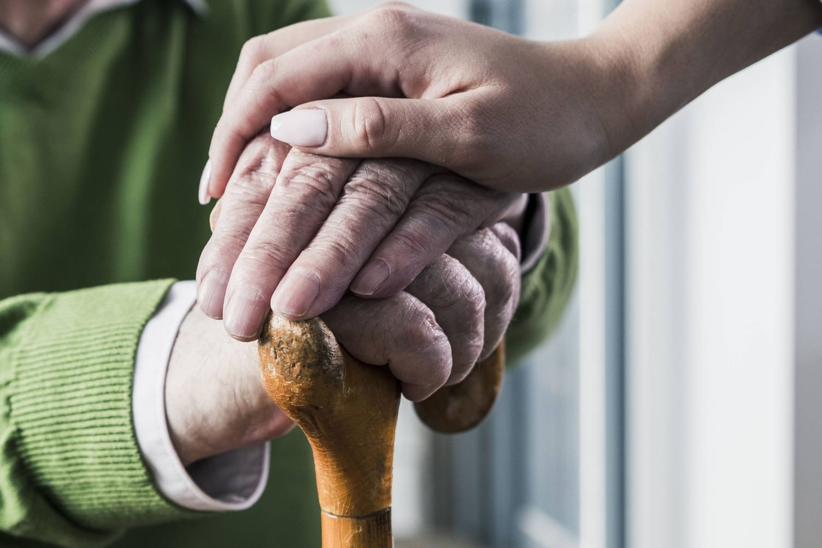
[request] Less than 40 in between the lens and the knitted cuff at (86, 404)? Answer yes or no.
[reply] Yes.
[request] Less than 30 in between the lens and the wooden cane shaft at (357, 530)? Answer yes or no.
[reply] Yes.
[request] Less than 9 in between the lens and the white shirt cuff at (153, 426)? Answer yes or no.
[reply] No.
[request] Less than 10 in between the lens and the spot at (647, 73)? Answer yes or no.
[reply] No.
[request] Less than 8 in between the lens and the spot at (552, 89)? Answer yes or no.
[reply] No.
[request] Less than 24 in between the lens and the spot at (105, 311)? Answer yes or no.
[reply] Yes.
